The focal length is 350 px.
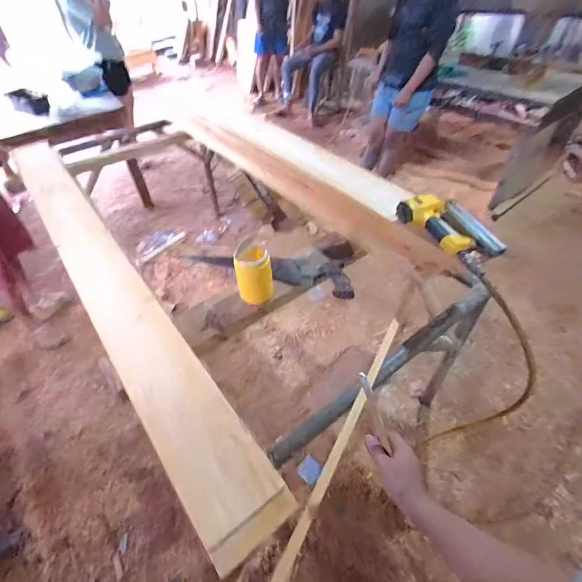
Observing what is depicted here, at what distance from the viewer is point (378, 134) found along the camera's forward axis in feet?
7.65

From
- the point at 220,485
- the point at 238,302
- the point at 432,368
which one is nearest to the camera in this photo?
the point at 220,485

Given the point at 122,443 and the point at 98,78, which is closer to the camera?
the point at 122,443

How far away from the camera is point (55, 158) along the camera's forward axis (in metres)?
1.36

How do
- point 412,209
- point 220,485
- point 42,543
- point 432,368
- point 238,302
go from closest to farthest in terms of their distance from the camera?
point 220,485 < point 412,209 < point 238,302 < point 42,543 < point 432,368

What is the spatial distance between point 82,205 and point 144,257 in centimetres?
109.1

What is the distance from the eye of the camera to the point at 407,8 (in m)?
1.94

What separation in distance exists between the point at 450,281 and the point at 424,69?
53.17 inches

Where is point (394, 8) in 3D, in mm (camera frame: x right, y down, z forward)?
(598, -1640, 2047)

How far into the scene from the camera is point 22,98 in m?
2.12

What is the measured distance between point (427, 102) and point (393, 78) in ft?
0.82

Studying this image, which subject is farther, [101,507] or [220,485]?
[101,507]

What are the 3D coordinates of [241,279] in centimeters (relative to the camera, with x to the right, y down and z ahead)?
(-12.7, -2.9, 89.9)

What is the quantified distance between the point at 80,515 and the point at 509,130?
305.5 centimetres

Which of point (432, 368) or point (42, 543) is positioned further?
point (432, 368)

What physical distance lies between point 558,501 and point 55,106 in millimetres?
3183

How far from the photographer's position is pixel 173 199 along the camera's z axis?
8.947 ft

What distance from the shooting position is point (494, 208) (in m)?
2.27

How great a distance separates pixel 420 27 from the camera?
6.083ft

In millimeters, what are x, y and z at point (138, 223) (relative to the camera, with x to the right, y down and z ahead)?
(-1106, -493, 2560)

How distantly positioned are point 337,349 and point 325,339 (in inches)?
3.32

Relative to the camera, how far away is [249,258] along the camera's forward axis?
953 mm

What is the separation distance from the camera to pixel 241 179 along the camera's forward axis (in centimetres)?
226.5
